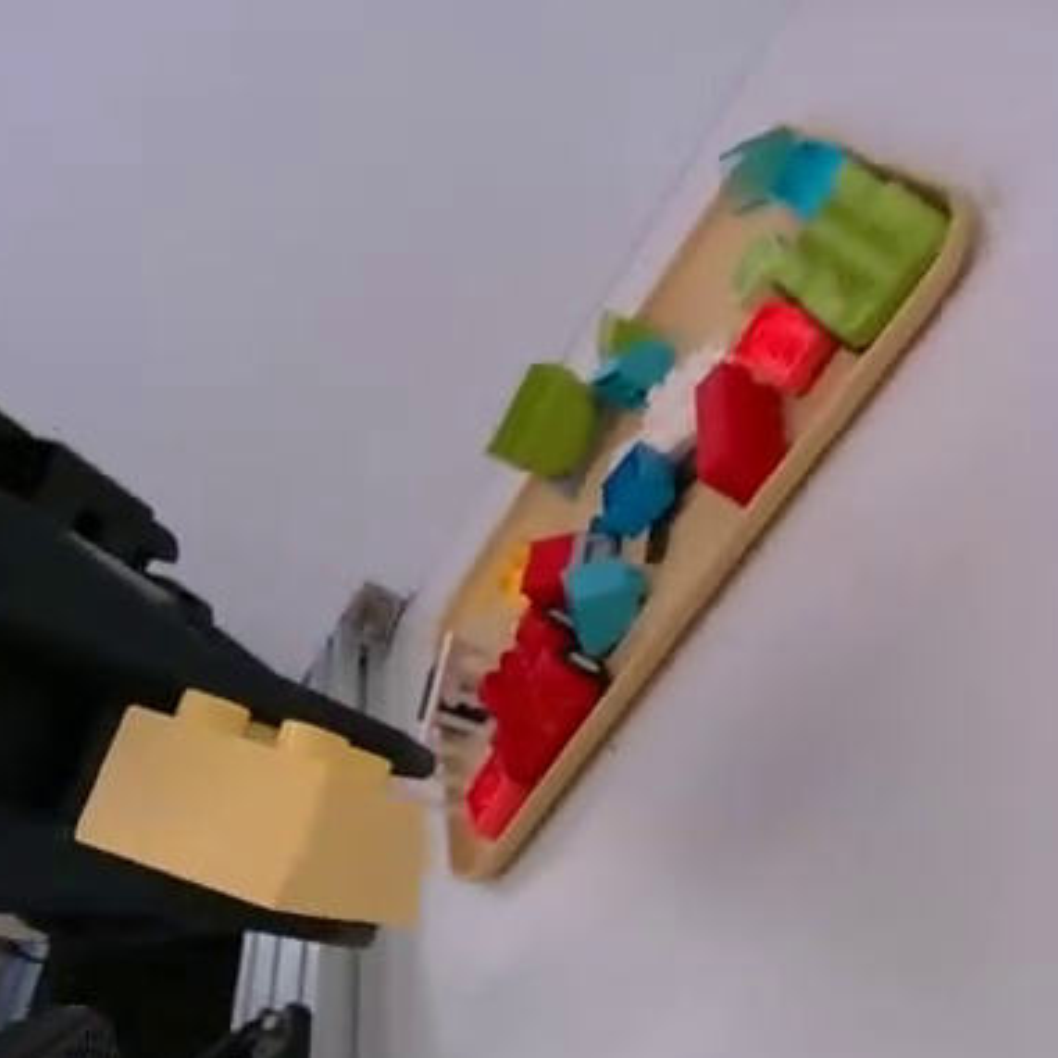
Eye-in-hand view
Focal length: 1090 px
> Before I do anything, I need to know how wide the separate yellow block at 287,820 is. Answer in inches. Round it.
Around 1 inch
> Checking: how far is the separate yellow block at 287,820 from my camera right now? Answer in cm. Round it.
Around 14 centimetres
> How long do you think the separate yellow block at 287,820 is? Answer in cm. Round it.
Around 5 centimetres
